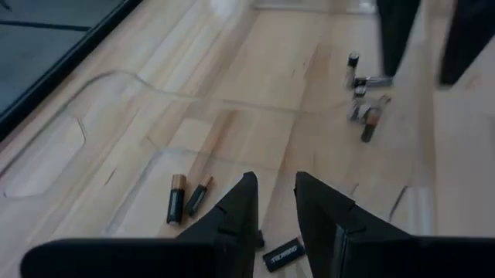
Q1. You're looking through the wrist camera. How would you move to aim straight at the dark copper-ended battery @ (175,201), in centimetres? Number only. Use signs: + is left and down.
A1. 8.0, 8.0

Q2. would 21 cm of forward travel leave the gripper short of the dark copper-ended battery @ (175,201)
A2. no

